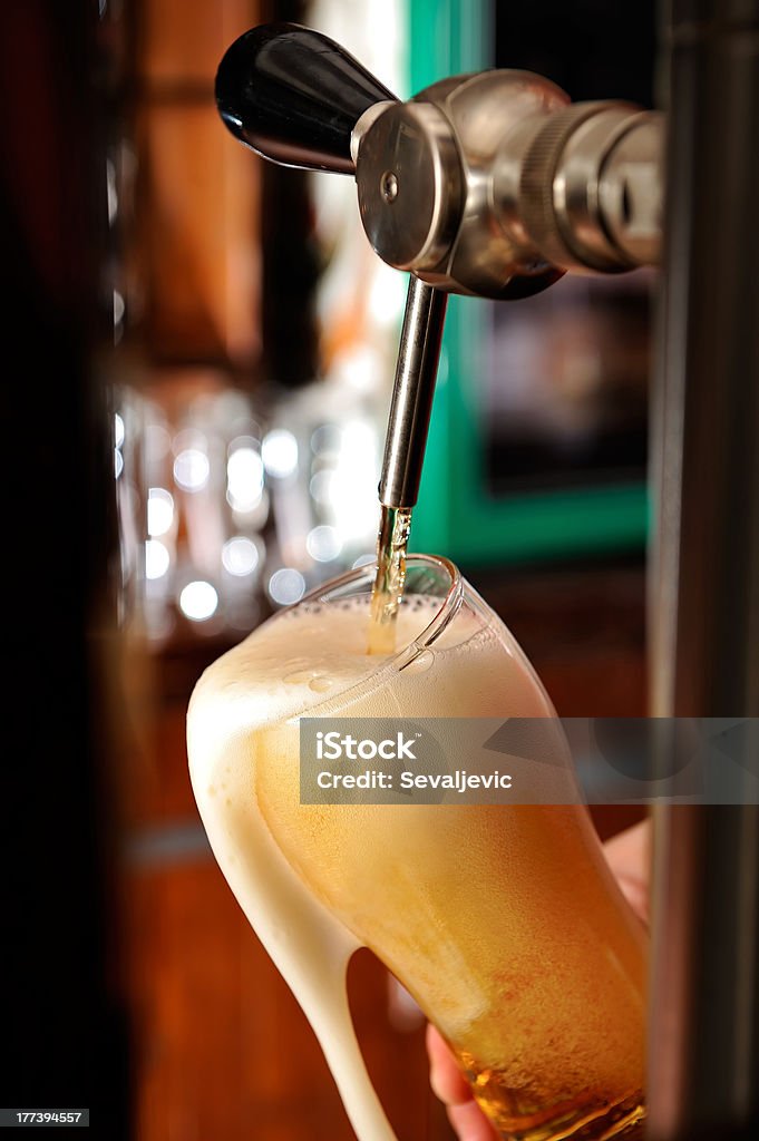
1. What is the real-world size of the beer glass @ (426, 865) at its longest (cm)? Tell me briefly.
around 19.3 cm
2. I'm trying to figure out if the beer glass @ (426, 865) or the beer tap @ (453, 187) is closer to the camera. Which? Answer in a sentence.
It's the beer tap.
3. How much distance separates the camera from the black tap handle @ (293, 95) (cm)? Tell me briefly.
59.2 cm.
